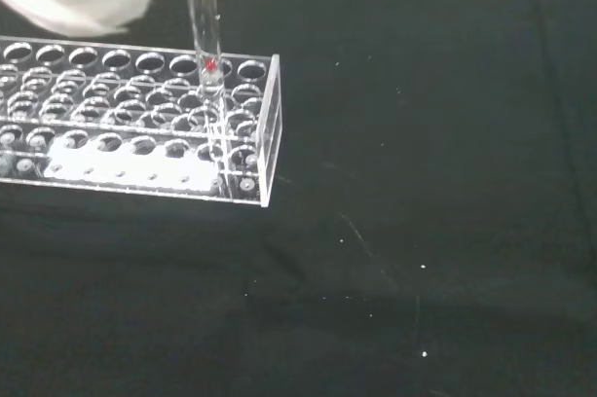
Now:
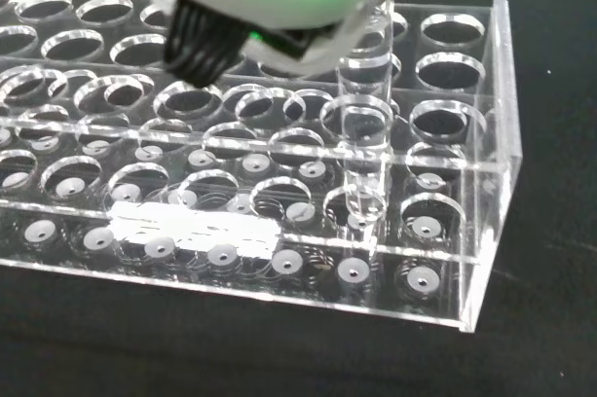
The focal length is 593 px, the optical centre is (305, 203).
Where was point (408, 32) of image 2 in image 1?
[231, 72]
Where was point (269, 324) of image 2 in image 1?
[175, 207]
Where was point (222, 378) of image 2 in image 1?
[154, 230]
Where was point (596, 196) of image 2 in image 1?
[338, 140]
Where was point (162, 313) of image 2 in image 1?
[125, 204]
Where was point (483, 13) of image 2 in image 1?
[268, 61]
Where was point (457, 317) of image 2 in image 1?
[259, 200]
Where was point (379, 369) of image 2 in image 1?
[223, 223]
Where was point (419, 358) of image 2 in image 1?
[241, 218]
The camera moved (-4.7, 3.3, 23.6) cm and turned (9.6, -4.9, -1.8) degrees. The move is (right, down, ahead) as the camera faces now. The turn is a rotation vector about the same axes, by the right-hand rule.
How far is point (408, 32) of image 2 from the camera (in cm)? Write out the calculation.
Match in image 1: (231, 72)
Lens distortion: small
With the camera's turn undone = (231, 72) rotated by (-9.6, 4.9, 1.8) degrees = (286, 173)
Disparity in y = 173 - 32 = 141 px
Pixels from centre = 173 - 203 = -30 px
Depth = (focal length · move down - pixels from centre · move ahead) / disparity = (593 · 3.3 - (-30) · 23.6) / 141 = (1956.9 - (-708)) / 141 = 2664.9 / 141 = 18.9 cm
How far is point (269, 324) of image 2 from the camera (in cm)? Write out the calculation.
Match in image 1: (175, 207)
Lens distortion: small
With the camera's turn undone = (175, 207) rotated by (-9.6, 4.9, 1.8) degrees = (224, 303)
Disparity in x = 224 - 269 = -45 px
Pixels from centre = 224 - 305 = -81 px
Depth = (focal length · move right - pixels from centre · move ahead) / disparity = (593 · (-4.7) - (-81) · 23.6) / (-45) = (-2787.1 - (-1911.6)) / (-45) = -875.5 / (-45) = 19.5 cm
